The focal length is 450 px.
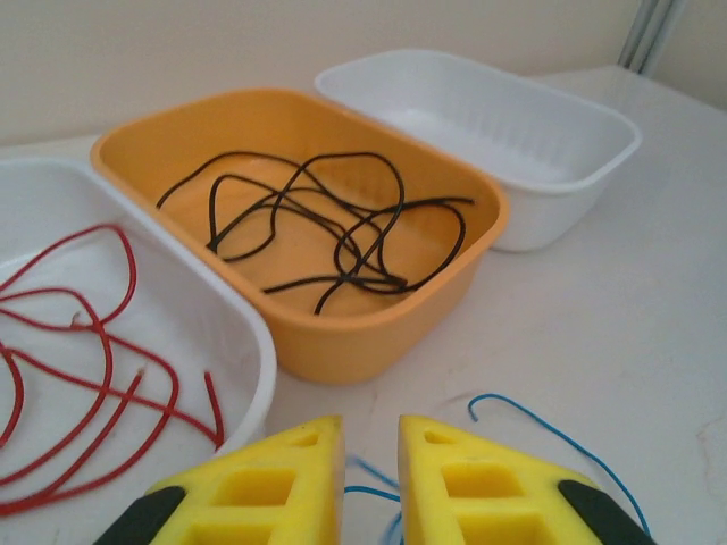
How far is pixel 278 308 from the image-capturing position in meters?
0.18

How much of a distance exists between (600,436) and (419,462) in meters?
0.19

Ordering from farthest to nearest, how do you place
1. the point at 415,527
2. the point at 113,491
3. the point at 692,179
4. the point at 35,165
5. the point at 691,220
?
1. the point at 692,179
2. the point at 691,220
3. the point at 35,165
4. the point at 113,491
5. the point at 415,527

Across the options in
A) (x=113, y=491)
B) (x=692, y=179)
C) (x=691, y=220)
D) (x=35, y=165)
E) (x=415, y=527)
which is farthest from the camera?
(x=692, y=179)

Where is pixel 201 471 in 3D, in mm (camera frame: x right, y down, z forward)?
(-25, 31, 68)

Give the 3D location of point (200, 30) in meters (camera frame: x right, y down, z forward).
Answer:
(-0.151, -0.224, 0.409)

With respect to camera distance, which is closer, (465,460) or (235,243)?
(465,460)

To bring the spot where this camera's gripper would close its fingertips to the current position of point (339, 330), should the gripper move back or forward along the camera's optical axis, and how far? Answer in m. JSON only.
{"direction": "forward", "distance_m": 0.086}

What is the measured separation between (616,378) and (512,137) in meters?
0.25

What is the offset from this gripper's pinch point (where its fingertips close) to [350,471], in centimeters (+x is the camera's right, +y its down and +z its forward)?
(-0.8, 5.5, 10.7)

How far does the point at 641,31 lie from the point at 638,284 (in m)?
0.52

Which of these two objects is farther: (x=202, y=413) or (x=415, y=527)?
(x=202, y=413)

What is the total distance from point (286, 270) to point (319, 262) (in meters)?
0.02

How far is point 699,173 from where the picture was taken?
0.42 meters

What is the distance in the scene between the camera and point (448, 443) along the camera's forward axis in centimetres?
7.7

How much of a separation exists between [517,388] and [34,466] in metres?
0.23

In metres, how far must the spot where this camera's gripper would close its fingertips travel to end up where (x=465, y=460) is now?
0.03

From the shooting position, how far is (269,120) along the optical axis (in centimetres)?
36.2

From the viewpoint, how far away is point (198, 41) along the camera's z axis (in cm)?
41.4

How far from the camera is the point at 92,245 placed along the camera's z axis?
0.921 ft

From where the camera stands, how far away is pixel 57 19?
1.186 feet

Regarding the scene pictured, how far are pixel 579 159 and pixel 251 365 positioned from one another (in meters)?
0.33

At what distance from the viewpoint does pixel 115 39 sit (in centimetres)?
38.6

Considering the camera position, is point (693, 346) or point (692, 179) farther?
point (692, 179)

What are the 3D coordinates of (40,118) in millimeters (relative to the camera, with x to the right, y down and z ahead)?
(-292, -138, 398)

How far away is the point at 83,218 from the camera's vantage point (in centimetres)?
27.7

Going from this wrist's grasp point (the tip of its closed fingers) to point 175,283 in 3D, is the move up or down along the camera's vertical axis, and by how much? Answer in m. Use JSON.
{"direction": "up", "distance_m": 0.029}
